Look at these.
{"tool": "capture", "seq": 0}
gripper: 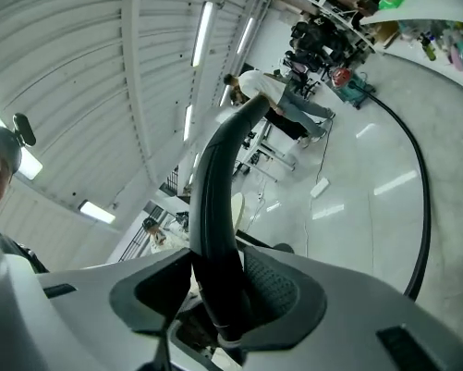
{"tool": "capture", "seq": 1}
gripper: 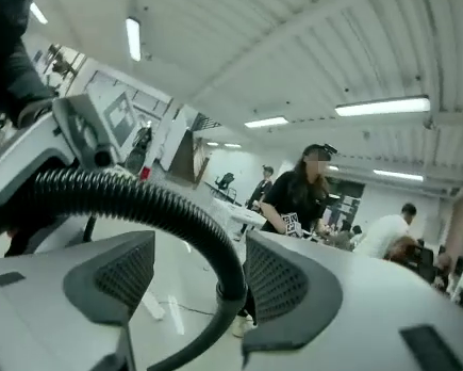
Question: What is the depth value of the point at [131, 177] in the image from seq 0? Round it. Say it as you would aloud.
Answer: ten feet

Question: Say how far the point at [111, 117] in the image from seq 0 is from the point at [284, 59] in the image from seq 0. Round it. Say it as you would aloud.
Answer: thirteen feet

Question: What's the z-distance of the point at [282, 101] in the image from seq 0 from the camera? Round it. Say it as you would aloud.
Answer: six feet

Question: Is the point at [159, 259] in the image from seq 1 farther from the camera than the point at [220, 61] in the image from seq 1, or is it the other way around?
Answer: the point at [220, 61] in the image from seq 1

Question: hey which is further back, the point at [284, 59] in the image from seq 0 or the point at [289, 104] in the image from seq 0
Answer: the point at [284, 59] in the image from seq 0

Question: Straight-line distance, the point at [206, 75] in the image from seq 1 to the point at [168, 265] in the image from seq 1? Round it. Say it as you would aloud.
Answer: eleven feet

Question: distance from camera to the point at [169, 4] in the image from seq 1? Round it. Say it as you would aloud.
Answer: four feet

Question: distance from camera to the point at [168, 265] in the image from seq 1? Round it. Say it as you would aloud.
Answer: five feet

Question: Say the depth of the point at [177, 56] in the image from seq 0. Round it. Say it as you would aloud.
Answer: seven feet

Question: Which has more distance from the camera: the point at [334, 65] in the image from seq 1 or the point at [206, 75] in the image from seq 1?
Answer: the point at [206, 75] in the image from seq 1

